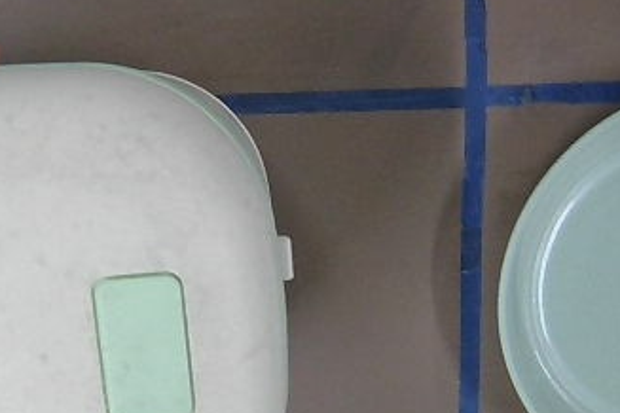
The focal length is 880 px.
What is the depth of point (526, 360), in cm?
41.8
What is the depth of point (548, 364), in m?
0.422
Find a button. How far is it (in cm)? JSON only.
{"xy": [139, 307], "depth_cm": 24.9}
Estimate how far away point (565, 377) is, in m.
0.424
